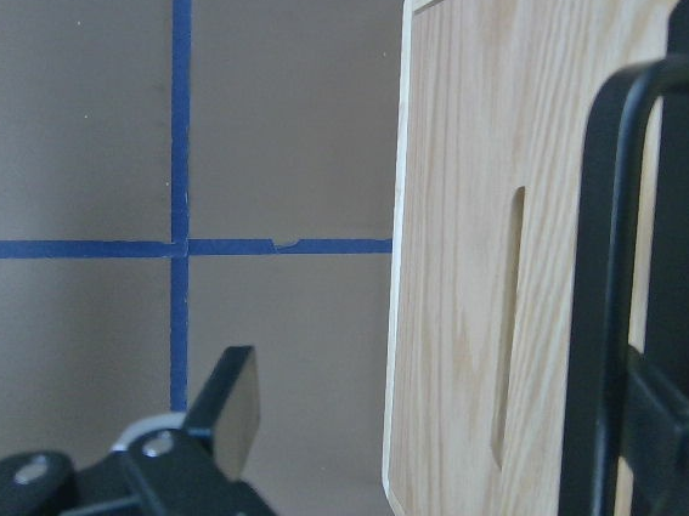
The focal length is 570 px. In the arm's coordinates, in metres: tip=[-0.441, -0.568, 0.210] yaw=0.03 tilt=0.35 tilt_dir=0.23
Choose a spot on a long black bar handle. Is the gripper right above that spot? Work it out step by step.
Long black bar handle: pixel (627, 96)
Going straight down, the gripper lands at: (299, 242)
Gap right in the image: about 0.036 m
Gap up in the image: about 0.070 m
Image right, in the arm's axes = (cos(yaw), sin(yaw)) = (cos(0.03), sin(0.03)) = (1.000, 0.030)
Image up, in the arm's axes = (-sin(yaw), cos(yaw)) = (-0.030, 1.000)
Move = gap right * image right + gap up * image up = 0.036 * (1.000, 0.030) + 0.070 * (-0.030, 1.000) = (0.034, 0.071) m
Goal = tip + move = (-0.441, -0.568) + (0.034, 0.071) = (-0.407, -0.497) m
Length of the move = sqrt(0.034^2 + 0.071^2) = 0.079 m
Lined up (within 0.02 m)? 0.079 >= 0.02, so no
